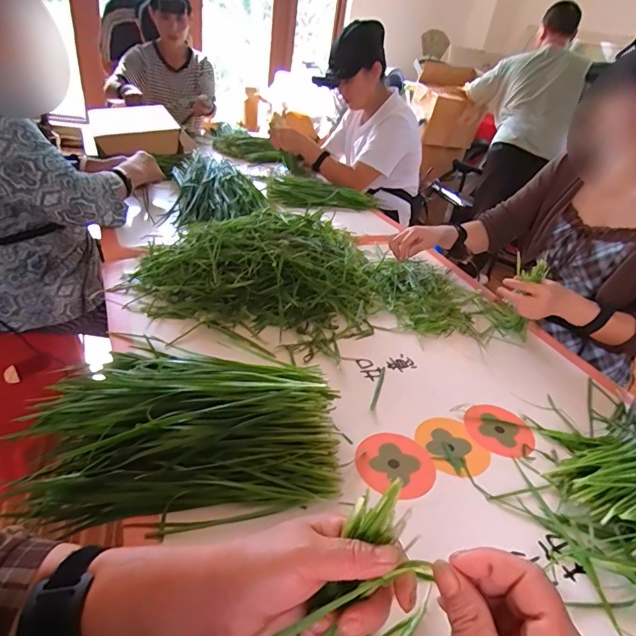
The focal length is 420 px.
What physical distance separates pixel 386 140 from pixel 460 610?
4.502ft

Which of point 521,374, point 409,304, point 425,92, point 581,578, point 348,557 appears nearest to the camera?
point 348,557

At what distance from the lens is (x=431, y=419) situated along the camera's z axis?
23.16 inches

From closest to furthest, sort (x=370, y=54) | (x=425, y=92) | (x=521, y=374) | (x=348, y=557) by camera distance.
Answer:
(x=348, y=557) → (x=521, y=374) → (x=370, y=54) → (x=425, y=92)

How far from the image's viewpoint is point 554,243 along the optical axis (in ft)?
2.901

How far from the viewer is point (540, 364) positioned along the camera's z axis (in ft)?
2.453

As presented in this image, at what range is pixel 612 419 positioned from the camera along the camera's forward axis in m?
0.640

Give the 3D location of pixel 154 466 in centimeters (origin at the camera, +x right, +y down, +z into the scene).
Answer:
(-17.1, 15.6, 44.1)

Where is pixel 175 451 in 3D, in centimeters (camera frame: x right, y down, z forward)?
(-15.3, 14.3, 44.8)

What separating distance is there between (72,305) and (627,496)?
1.063m

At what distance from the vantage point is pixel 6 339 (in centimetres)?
97.9

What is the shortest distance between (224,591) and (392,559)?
0.096m

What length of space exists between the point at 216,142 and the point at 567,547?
1.572 m

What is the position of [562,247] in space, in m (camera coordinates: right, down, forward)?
(0.509, -0.148, 0.875)

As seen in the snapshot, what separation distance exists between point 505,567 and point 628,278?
77.2 centimetres

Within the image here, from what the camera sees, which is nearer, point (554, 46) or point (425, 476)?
point (425, 476)

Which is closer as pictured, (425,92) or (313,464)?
(313,464)

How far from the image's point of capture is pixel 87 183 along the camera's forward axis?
0.843m

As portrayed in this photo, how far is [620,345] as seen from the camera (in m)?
0.781

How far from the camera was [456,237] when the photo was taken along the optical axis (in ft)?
3.109

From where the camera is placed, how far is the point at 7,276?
0.893 metres

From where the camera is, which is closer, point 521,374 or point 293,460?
point 293,460

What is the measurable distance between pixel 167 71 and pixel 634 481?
2076 mm
